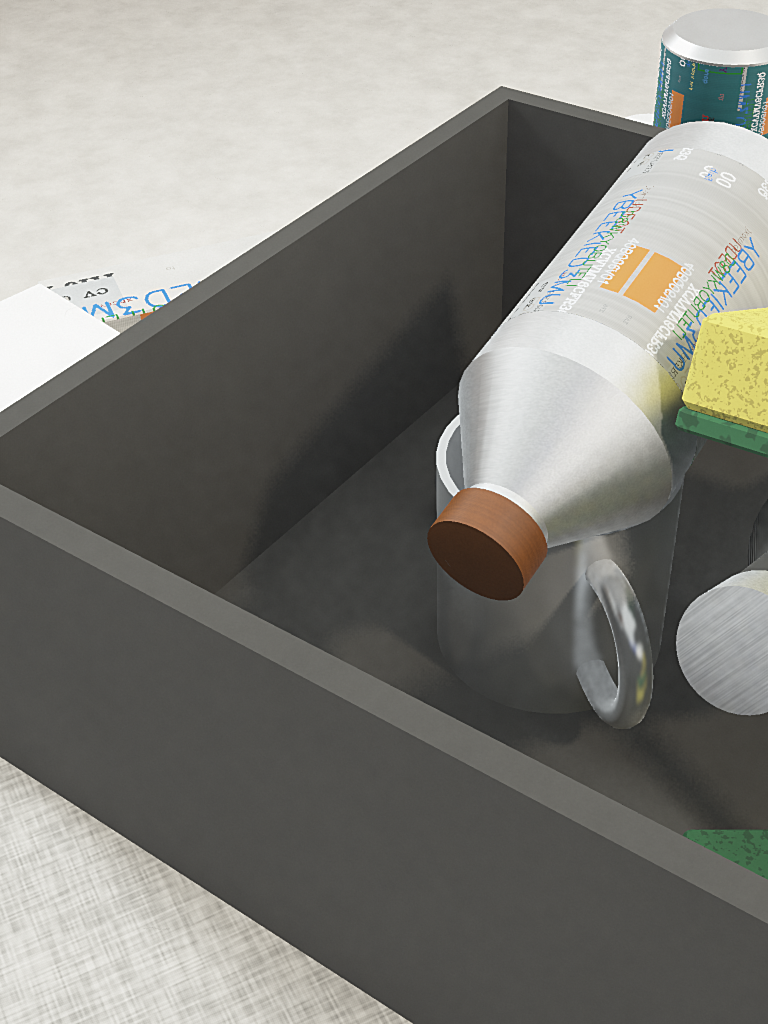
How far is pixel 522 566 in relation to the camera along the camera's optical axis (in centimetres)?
37.0

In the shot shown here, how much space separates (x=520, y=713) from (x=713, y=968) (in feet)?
0.597

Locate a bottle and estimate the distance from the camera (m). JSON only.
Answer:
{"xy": [605, 360], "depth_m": 0.376}

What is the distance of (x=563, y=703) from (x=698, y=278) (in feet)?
0.484

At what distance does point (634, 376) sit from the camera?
0.377 m

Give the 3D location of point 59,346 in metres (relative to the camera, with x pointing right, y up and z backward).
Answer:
(-0.120, 0.061, -0.524)

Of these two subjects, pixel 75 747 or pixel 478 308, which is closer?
pixel 75 747

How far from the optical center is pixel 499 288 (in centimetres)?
61.1

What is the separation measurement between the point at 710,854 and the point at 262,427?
0.864ft

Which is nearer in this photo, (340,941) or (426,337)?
(340,941)

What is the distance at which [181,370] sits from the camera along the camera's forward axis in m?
0.451

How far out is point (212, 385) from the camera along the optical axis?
0.468m

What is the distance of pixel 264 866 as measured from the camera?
0.388 metres

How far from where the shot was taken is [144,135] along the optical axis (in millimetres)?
2589

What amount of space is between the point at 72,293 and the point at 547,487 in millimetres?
306

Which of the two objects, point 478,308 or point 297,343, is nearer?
point 297,343

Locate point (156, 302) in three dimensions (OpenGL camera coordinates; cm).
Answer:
(-9.7, 8.9, -60.2)

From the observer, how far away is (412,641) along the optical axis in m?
0.494
